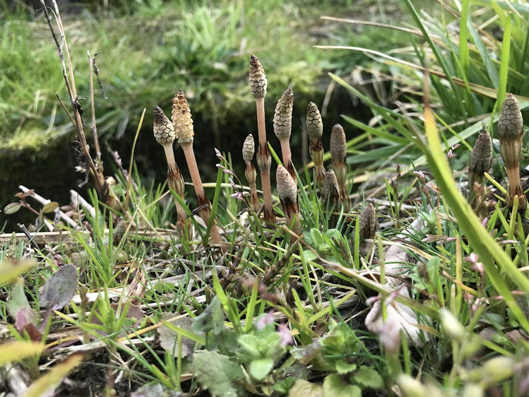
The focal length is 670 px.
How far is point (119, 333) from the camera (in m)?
0.286
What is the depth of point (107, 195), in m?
0.406
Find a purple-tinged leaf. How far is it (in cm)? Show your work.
Pixel: (20, 307)
Edges: (15, 284), (25, 327)
Size in pixels = √((25 − 15)² + (327 − 284)²) = 44 px
Real size ≈ 1.9 cm
Distance = focal length × real size ÷ size in pixels = 670 × 1.9 ÷ 44 = 28.9 cm
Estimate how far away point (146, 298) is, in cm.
33.1
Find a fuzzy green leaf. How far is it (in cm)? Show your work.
Pixel: (368, 378)
Edges: (354, 372), (383, 383)
Size in pixels = √((383 − 354)² + (383 − 372)²) = 31 px
Real size ≈ 1.2 cm
Distance = focal length × real size ÷ size in pixels = 670 × 1.2 ÷ 31 = 25.9 cm
